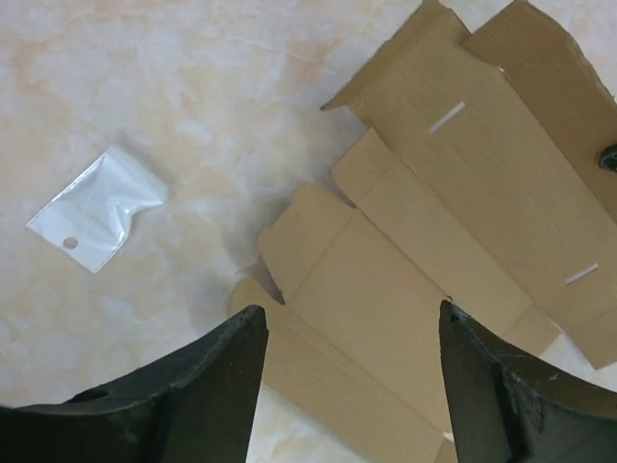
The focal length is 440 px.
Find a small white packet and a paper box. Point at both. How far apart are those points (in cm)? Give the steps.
Small white packet: at (86, 222), depth: about 27.8 cm
Paper box: at (489, 209), depth: about 35.3 cm
Offset in the image plane: about 28.4 cm
Depth offset = 35.3 - 27.8 = 7.5 cm
Straight-line distance = sqrt(offset in the image plane^2 + depth offset^2) = sqrt(28.4^2 + 7.5^2) = 29.4 cm
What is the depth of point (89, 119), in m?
0.291
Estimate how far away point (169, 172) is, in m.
0.305
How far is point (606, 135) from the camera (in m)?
0.274
